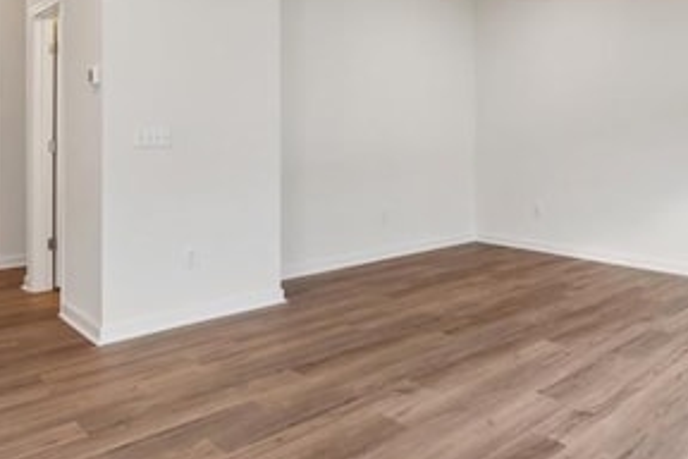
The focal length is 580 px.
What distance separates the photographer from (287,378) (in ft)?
10.1

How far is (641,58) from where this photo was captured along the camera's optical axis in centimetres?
457

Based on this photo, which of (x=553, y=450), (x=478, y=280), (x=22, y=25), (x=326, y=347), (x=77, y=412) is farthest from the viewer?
(x=22, y=25)

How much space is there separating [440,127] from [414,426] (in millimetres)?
3994

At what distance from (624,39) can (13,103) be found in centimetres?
549

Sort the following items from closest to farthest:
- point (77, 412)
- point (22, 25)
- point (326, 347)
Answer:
point (77, 412)
point (326, 347)
point (22, 25)

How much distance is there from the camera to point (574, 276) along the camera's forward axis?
469 cm

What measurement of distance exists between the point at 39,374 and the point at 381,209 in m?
3.07

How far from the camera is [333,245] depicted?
211 inches

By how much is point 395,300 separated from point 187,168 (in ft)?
5.47

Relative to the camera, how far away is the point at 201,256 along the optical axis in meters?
3.95

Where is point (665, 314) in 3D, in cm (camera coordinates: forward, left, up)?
(363, -210, -55)

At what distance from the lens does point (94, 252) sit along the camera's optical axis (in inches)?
146

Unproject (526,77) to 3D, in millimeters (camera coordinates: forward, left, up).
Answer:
(5578, -1890, 1547)

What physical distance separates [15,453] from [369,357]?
1517 millimetres

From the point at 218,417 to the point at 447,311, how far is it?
1.72 meters

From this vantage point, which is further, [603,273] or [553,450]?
[603,273]

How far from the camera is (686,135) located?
4.34 m

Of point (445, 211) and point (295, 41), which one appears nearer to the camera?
point (295, 41)

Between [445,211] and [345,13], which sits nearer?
[345,13]

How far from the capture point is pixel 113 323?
3.69 meters

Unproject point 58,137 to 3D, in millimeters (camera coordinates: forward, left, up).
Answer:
(4354, 1906, 679)

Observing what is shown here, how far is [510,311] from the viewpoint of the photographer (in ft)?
12.7
